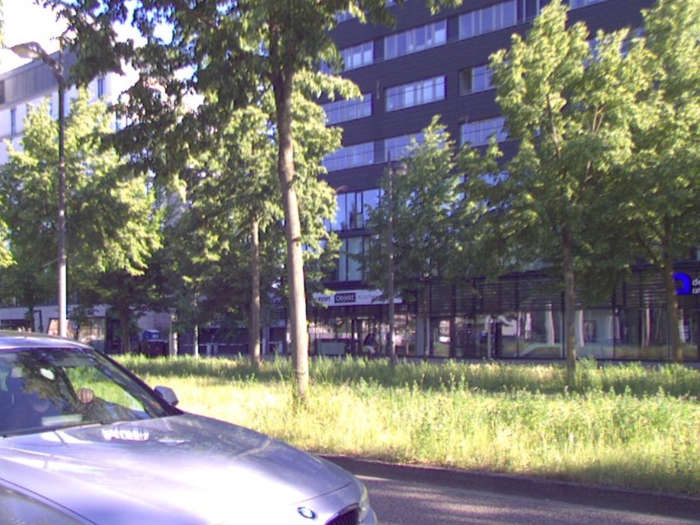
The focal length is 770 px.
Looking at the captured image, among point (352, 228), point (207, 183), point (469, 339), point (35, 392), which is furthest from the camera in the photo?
point (352, 228)

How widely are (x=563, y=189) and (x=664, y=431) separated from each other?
12.4m

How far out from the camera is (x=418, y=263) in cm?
3317

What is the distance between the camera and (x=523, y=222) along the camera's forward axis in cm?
1912

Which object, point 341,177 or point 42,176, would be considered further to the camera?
point 341,177

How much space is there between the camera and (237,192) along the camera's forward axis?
26.5 m

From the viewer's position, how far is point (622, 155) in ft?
65.7

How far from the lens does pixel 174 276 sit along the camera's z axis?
3972 cm

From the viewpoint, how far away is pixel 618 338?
143 ft

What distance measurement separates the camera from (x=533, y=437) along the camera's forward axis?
7.84 m

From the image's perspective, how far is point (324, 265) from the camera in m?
38.9

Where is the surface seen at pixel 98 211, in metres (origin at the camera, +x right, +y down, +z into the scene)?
(-10.01, -2.00, 29.79)

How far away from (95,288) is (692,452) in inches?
1558

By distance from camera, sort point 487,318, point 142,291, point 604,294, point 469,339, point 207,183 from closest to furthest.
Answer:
point 207,183 < point 604,294 < point 142,291 < point 469,339 < point 487,318

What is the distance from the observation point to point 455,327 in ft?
159

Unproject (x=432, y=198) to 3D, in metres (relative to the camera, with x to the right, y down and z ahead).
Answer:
(3.40, -2.59, 33.89)

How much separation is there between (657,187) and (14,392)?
1718 centimetres

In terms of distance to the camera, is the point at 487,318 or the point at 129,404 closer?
the point at 129,404

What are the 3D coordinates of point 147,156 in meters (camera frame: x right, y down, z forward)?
(-3.10, -1.58, 11.62)

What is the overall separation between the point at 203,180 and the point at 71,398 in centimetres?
2107

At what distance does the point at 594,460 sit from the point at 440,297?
43.4 meters

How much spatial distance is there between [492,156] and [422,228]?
12.6m
